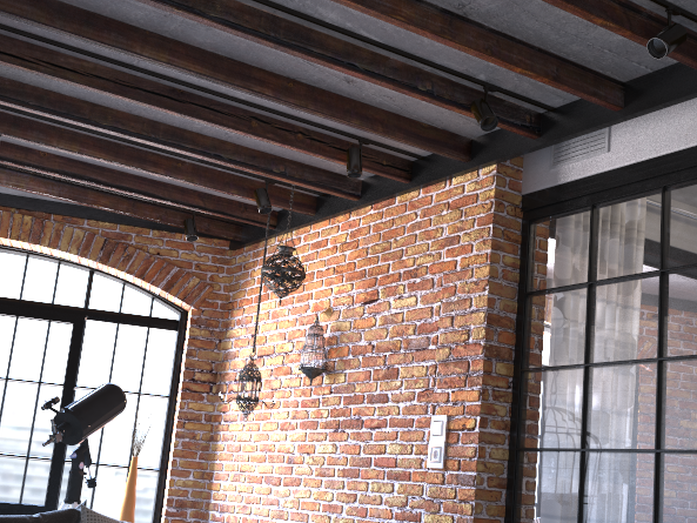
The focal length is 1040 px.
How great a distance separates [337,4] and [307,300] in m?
2.81

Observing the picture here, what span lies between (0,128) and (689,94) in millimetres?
3519

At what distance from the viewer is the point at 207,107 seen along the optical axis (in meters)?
5.09

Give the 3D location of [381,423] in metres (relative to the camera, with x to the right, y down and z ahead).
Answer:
(0.18, 0.87, 5.56)

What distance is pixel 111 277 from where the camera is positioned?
7.64 m

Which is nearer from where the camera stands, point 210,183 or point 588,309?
point 588,309

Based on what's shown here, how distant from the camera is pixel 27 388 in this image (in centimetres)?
4324

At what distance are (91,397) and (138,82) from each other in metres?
2.30

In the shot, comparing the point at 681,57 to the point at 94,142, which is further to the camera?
the point at 94,142

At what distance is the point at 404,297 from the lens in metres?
5.62

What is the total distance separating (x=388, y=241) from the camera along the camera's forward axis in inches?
231

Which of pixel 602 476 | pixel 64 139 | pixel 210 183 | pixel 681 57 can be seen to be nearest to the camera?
pixel 681 57

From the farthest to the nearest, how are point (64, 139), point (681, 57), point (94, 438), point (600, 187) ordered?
point (94, 438) > point (64, 139) > point (600, 187) > point (681, 57)

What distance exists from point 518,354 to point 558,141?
104 centimetres

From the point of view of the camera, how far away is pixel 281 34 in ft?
13.6

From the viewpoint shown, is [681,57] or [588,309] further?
[588,309]

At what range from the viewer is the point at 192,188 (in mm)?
6687

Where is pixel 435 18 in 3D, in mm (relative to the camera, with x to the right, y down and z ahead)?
(328, -916, 3912)

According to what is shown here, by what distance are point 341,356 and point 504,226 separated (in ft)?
4.66

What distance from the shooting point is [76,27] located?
424cm

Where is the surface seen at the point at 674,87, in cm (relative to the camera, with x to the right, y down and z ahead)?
(132, -71, 419)

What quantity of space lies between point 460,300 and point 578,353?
2.39 feet

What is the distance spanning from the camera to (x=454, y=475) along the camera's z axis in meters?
4.96
